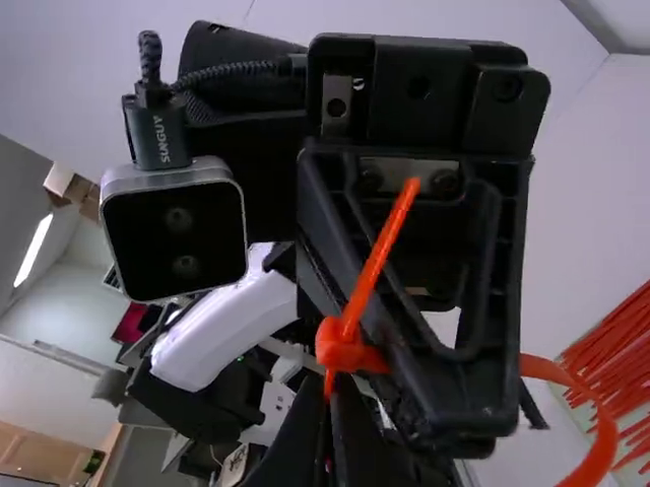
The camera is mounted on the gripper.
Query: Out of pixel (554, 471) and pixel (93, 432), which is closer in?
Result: pixel (554, 471)
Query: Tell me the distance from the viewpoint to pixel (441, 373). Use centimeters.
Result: ~7.4cm
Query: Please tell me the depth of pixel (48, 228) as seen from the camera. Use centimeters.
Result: ~445.6cm
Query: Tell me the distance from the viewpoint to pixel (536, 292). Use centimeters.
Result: ~64.9cm
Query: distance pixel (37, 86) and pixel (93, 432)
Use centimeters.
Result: ~365.7cm
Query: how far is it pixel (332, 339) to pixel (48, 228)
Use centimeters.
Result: ~539.0cm
